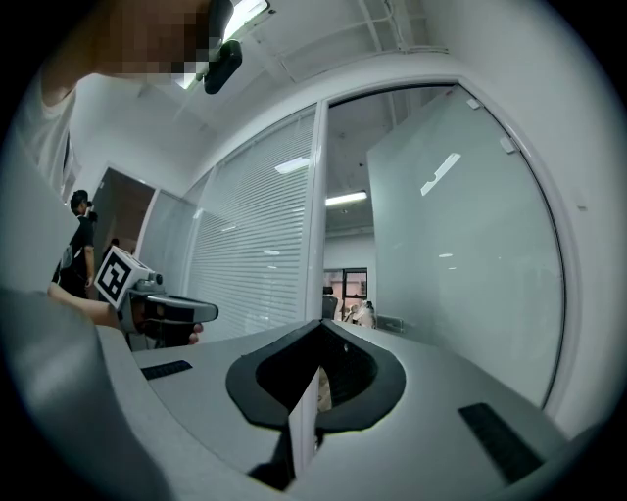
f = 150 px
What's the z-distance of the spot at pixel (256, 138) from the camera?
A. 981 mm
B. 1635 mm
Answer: A.
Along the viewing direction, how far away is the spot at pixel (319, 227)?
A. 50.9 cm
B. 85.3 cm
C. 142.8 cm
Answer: A.
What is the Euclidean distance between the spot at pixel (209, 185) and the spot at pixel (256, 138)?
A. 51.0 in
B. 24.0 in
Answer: B.
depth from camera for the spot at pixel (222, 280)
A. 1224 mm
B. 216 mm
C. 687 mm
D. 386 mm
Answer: C.
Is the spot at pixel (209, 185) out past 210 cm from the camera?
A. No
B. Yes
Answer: A.
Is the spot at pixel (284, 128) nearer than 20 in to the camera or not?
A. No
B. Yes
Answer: A.
